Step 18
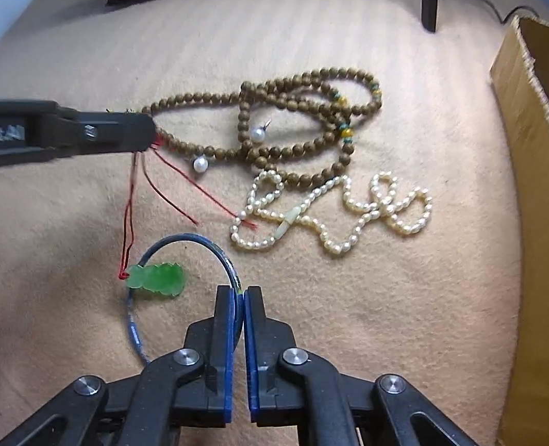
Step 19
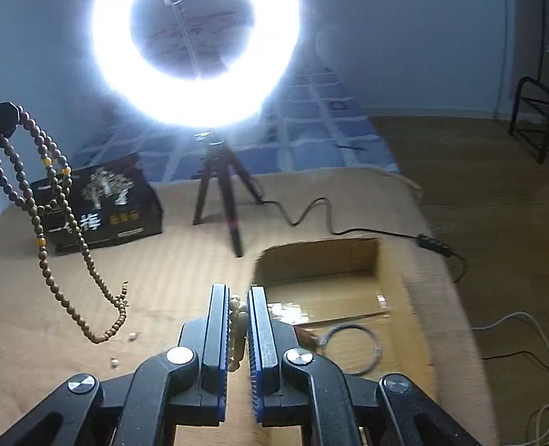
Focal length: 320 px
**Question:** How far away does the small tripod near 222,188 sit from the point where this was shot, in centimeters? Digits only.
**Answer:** 47.7

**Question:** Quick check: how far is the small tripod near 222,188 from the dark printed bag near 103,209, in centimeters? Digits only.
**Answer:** 22.4

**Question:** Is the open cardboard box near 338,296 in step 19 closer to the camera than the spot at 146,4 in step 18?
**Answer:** no

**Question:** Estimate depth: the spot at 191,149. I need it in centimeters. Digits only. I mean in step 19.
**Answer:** 83.6

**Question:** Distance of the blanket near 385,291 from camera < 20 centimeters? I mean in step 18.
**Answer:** yes

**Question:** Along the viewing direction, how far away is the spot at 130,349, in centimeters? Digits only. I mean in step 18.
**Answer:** 14.2

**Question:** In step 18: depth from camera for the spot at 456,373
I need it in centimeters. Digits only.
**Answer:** 12.4

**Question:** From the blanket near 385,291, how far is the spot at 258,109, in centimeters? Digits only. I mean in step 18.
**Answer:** 13.2

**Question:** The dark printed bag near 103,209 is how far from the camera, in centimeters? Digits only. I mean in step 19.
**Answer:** 50.3

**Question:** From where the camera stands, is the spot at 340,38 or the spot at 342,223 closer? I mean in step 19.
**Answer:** spot at 342,223

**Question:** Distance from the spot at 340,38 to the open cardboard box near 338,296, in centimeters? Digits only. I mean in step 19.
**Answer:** 149.5

